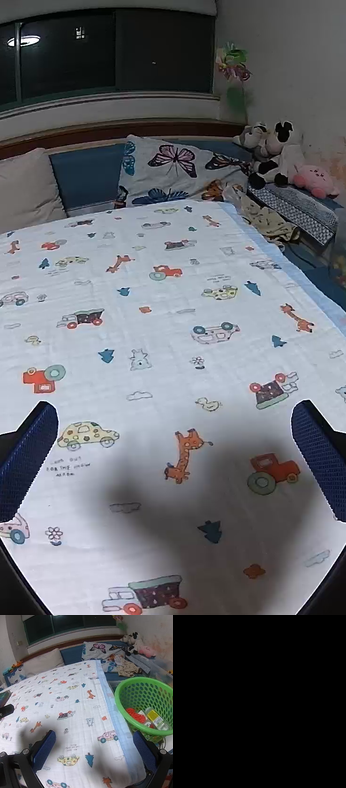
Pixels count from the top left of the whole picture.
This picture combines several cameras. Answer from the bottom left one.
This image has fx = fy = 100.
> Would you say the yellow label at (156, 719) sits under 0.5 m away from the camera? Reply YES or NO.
YES.
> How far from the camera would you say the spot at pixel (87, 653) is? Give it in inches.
Looks like 45.0 in.
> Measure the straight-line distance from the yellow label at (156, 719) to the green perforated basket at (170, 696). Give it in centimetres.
~11.9 cm
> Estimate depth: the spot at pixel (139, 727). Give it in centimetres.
Estimated at 18.8 cm.
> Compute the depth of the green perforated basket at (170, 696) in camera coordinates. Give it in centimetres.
The depth is 27.8 cm.
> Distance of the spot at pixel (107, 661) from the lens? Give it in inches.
I'd estimate 43.7 in.
